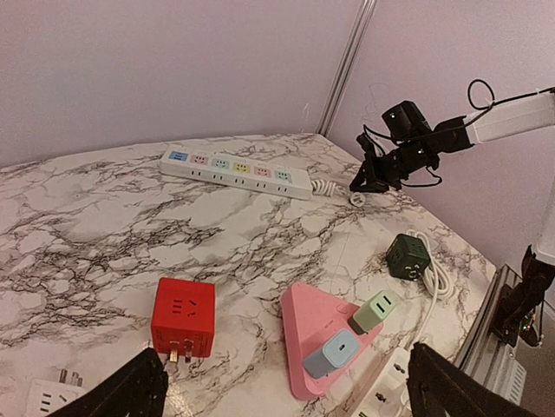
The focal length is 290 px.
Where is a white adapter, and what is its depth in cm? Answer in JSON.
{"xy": [384, 397], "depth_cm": 25.7}
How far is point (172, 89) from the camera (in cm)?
57.9
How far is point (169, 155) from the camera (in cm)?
52.9
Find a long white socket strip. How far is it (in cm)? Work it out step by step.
Location: (193, 164)
Edges: (162, 158), (311, 186)
Apparent size = √((311 - 162)² + (186 - 158)²) = 152 px
True size ≈ 29.8 cm
Distance = focal length · true size / apparent size = 290 · 29.8 / 152 = 56.9 cm
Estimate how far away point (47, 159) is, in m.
0.464
